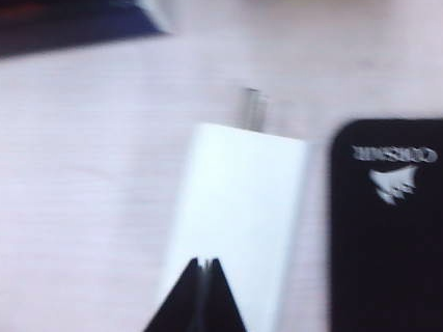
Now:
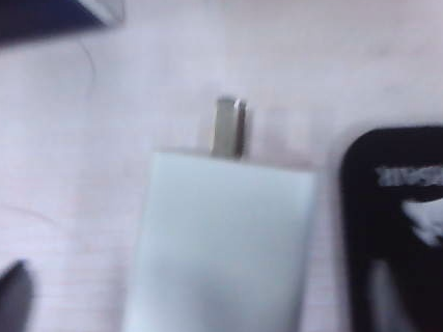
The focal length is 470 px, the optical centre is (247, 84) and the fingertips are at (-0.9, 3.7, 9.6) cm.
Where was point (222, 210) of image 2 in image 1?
[245, 162]
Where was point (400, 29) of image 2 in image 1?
[380, 49]
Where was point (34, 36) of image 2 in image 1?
[111, 39]
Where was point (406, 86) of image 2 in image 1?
[380, 89]
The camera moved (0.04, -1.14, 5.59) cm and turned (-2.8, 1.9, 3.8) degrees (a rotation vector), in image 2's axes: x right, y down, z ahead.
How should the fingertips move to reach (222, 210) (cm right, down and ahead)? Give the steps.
In image 1: (245, 162)
Lens distortion: small
With the camera's turn undone = (245, 162) rotated by (2.8, -1.9, -3.8) degrees = (234, 139)
Shift in y = 139 - 210 = -71 px
Pixels from centre = 139 - 84 = 55 px
Depth = (focal length · move down - pixels from centre · move ahead) / shift = (470 · (-1.14) - 55 · 5.59) / (-71) = (-535.8 - 307.45) / (-71) = -843.25 / (-71) = 11.9 cm
Right of the camera = (x - centre x) · depth / focal length = (222 - 247) · 11.9 / 470 = -0.6 cm
Down from the camera = (y - centre y) · depth / focal length = (210 - 84) · 11.9 / 470 = 3.2 cm
Offset = (right, down, depth) - fingertips = (-0.6, 3.2, 11.9) - (-0.9, 3.7, 9.6) = (0.3, -0.5, 2.3) cm
Would the fingertips close on that exact spot? no
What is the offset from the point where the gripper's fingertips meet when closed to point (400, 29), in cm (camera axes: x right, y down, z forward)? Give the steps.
In image 1: (380, 49)
Lens distortion: small
With the camera's turn undone = (380, 49) rotated by (2.8, -1.9, -3.8) degrees = (361, 18)
Shift in x = 361 - 400 = -39 px
Pixels from centre = 361 - 247 = 114 px
Depth = (focal length · move right - pixels from centre · move ahead) / shift = (470 · 0.04 - 114 · 5.59) / (-39) = (18.8 - 637.26) / (-39) = -618.46 / (-39) = 15.9 cm
Right of the camera = (x - centre x) · depth / focal length = (400 - 247) · 15.9 / 470 = 5.2 cm
Down from the camera = (y - centre y) · depth / focal length = (29 - 84) · 15.9 / 470 = -1.9 cm
Offset = (right, down, depth) - fingertips = (5.2, -1.9, 15.9) - (-0.9, 3.7, 9.6) = (6.1, -5.6, 6.3) cm
Would the fingertips close on that exact spot? no
